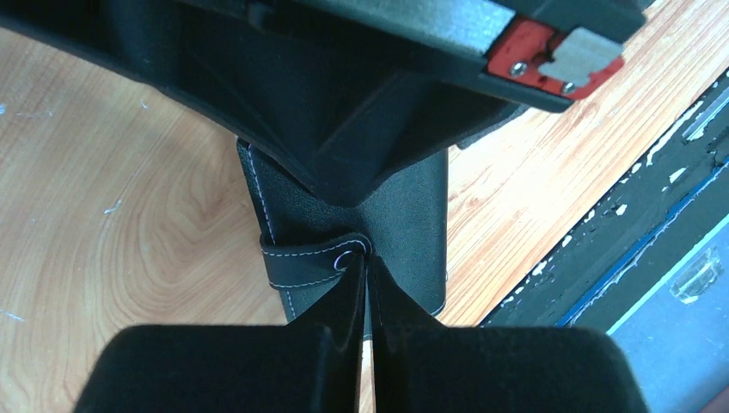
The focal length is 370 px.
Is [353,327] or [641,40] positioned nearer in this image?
[353,327]

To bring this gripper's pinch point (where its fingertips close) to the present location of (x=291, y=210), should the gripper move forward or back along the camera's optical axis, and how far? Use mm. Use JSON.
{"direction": "back", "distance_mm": 18}

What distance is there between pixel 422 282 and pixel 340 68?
0.367 ft

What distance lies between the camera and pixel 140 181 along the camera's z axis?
0.127 metres

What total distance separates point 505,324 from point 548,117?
0.136 meters

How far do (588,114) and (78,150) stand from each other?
21.6cm

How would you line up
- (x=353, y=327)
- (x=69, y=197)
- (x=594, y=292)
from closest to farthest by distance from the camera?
(x=353, y=327) < (x=69, y=197) < (x=594, y=292)

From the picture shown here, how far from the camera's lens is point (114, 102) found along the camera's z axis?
0.114 metres

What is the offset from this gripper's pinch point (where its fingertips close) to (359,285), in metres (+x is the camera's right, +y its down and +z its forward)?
(-0.003, 0.003, -0.042)

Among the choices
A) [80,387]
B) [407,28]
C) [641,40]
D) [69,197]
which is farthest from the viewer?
[641,40]

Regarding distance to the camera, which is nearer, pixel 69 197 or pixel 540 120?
pixel 69 197

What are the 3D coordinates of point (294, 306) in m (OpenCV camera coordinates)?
(-0.031, 0.038, 0.148)

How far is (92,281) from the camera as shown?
0.448 feet

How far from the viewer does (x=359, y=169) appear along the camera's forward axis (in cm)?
10.8

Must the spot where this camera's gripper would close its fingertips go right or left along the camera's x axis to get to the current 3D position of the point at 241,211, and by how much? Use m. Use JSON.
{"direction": "left", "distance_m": 0.050}

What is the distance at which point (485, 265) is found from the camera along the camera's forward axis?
0.686 ft

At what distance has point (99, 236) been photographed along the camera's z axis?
0.130 meters

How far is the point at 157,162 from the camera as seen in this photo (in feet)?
0.414

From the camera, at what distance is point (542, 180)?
0.194m

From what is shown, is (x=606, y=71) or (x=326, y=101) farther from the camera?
(x=326, y=101)

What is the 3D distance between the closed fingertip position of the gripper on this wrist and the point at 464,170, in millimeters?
63

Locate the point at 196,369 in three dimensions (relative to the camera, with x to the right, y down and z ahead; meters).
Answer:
(-0.015, 0.014, 0.032)

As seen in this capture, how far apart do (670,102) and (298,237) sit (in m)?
0.214

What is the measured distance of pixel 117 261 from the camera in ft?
0.448

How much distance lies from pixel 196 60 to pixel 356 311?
0.205 feet

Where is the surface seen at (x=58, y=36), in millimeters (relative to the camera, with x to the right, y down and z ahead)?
(-41, -23, 48)

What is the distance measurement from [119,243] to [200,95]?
95 mm
